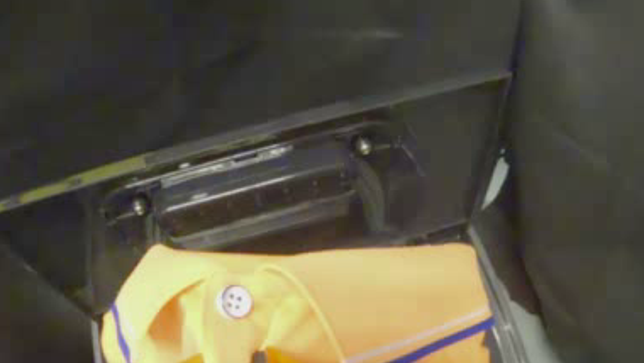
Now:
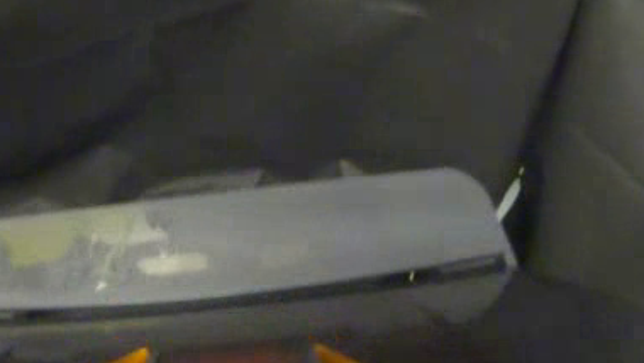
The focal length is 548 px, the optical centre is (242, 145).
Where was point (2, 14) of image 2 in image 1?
[77, 71]
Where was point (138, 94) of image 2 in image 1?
[177, 114]
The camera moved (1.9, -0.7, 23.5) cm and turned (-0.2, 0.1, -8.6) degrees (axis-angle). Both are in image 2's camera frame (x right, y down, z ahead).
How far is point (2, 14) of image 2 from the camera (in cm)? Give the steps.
Match in image 1: (77, 71)
Lens distortion: too large to triangulate
Depth by eye ≈ 44.5 cm
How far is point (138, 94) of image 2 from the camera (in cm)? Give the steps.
Match in image 1: (177, 114)
Lens distortion: too large to triangulate
Depth by eye ≈ 54.5 cm
